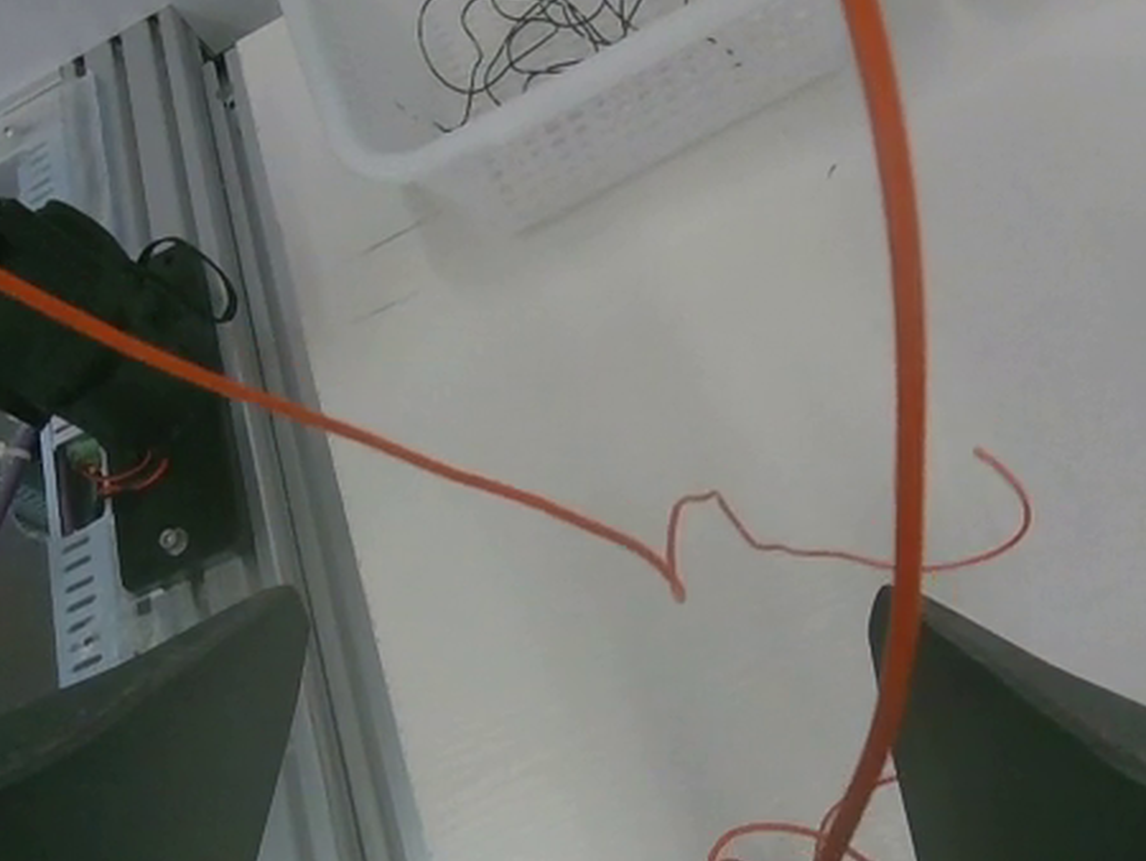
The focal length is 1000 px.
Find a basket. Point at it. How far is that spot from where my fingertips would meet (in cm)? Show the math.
Where the fingertips would meet: pixel (579, 635), depth ≈ 14.9 cm
Basket: pixel (729, 44), depth ≈ 41.4 cm
Ahead = object depth − fingertip depth = 41.4 − 14.9 = 26.5 cm
Right of the fingertips ≈ 6.0 cm
Down from the fingertips ≈ -21.6 cm
Total distance = √(ahead² + right² + down²) = √(26.5² + 6.0² + (-21.6)²) = 34.7 cm
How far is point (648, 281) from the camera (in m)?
0.467
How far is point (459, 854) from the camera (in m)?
0.396
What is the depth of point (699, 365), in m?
0.443
